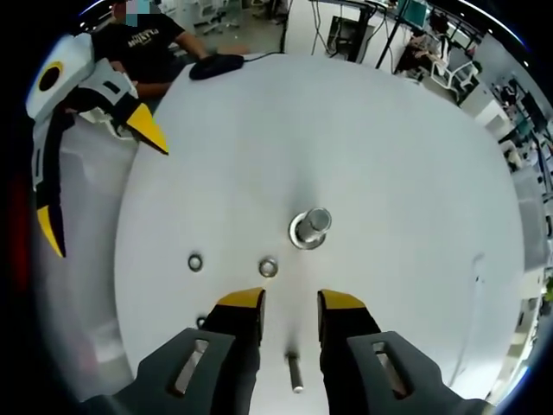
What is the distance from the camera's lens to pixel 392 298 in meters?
0.17

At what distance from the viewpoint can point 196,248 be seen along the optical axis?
18.2 centimetres

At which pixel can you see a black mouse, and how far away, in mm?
(216, 66), 258 mm

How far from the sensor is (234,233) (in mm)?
188

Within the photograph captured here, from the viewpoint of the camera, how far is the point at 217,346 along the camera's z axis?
0.05 meters

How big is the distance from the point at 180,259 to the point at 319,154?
0.21 meters

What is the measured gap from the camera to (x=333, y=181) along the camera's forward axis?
0.684 ft

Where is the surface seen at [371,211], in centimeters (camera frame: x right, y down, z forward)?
(10.5, 0.1, 19.9)

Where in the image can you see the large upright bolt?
(310,226)

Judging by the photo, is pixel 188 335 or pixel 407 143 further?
pixel 407 143

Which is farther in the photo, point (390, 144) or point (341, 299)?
point (390, 144)

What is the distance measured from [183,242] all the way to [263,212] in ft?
0.32

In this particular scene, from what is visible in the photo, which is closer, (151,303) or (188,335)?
(188,335)

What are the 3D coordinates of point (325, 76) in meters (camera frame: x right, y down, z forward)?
(0.080, -0.255, 0.274)

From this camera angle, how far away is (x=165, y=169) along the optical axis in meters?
0.21

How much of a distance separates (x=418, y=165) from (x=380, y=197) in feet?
0.35

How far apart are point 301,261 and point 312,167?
0.11m

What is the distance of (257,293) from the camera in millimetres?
96

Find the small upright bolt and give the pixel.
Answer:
[294, 371]

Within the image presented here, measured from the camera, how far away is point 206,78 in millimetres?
268
